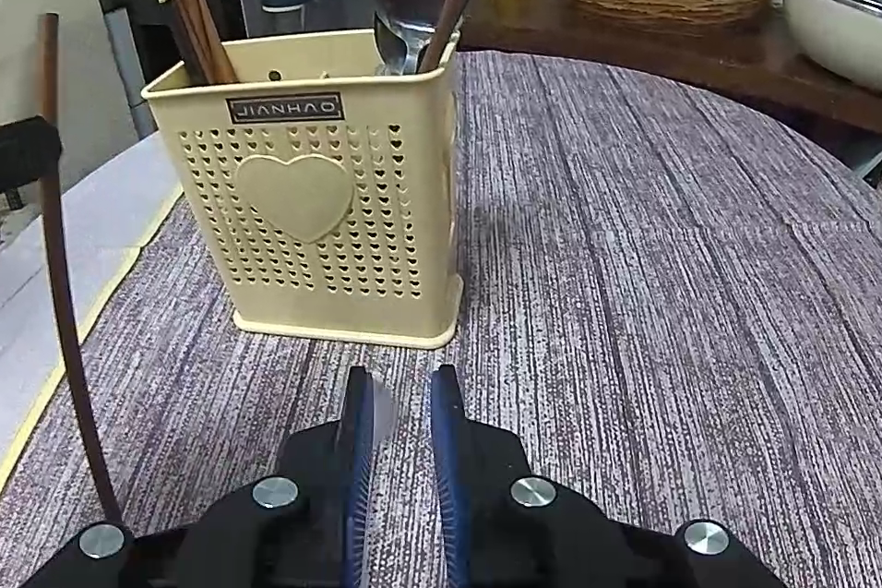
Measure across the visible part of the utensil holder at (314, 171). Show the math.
Actual span ≈ 16.5 cm
Edges: (298, 36), (306, 336)
Span in pixels = sqrt((306 - 298)^2 + (336 - 36)^2) = 300 px
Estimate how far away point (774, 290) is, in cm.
29.8
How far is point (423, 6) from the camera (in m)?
0.234
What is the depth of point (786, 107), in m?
0.599
